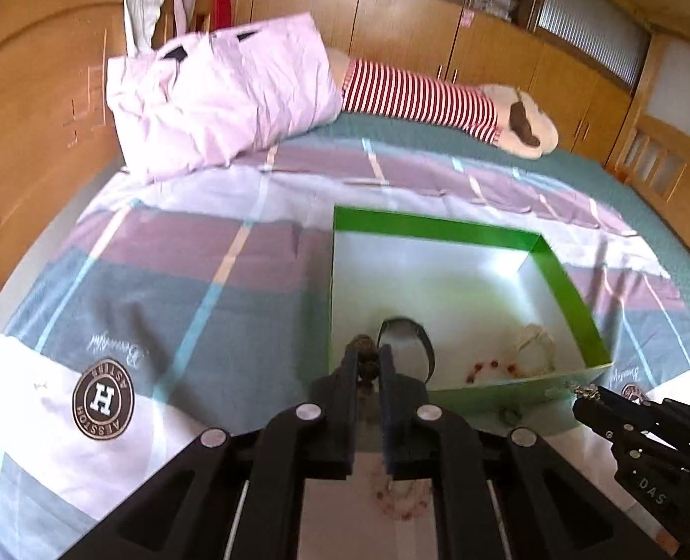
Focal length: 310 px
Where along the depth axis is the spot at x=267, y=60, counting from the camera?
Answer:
Approximately 0.527 m.
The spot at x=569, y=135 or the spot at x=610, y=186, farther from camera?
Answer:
The spot at x=569, y=135.
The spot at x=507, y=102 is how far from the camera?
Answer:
Approximately 0.803 m.
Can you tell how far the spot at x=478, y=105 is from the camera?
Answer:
Approximately 0.817 m.
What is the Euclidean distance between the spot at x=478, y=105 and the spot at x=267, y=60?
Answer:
Approximately 0.680 m.
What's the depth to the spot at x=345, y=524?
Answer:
Approximately 0.175 m.
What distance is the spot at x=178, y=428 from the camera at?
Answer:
Approximately 0.196 m.
